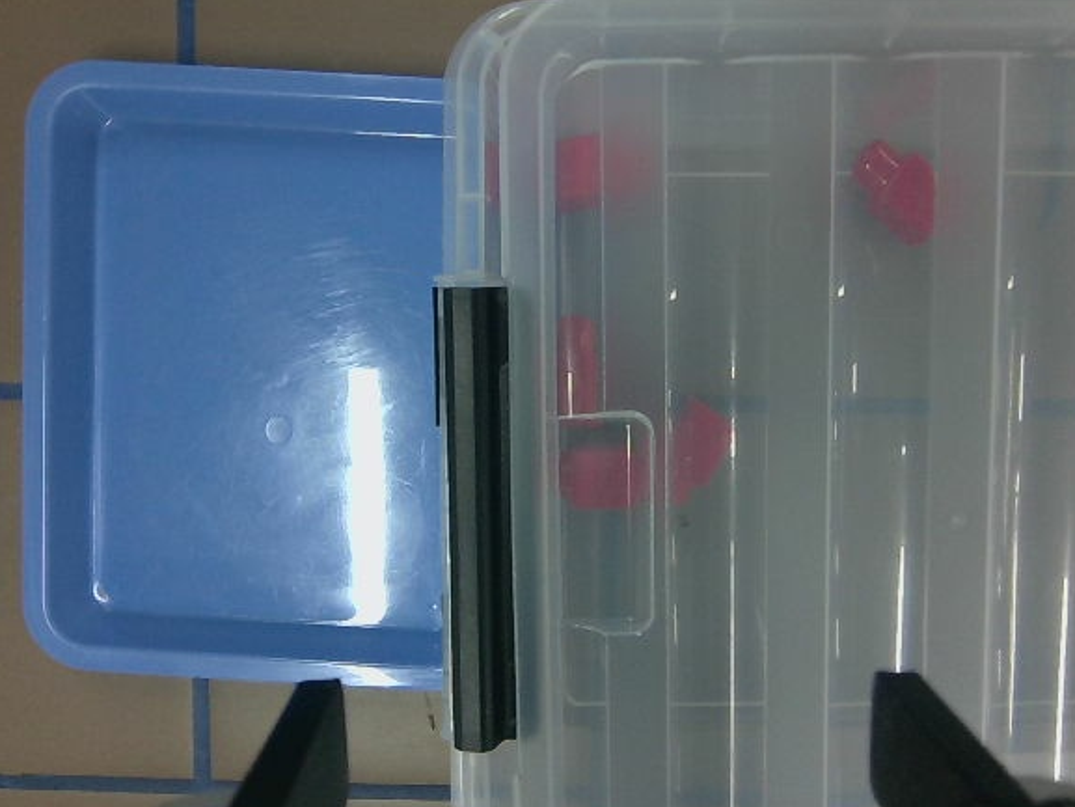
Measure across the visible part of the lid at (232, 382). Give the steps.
True size ≈ 32.2 cm
Edge pixels: (232, 69), (232, 675)
Size in pixels = 675 - 69 = 606 px
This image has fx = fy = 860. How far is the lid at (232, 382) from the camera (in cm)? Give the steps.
Depth = focal length * true size / size in pixels = 860 * 32.2 / 606 = 45.7 cm
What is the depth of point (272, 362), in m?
0.482
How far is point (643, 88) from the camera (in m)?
0.343
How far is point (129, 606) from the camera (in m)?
0.494
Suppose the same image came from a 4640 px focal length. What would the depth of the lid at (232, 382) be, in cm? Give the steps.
Depth = focal length * true size / size in pixels = 4640 * 32.2 / 606 = 246.5 cm
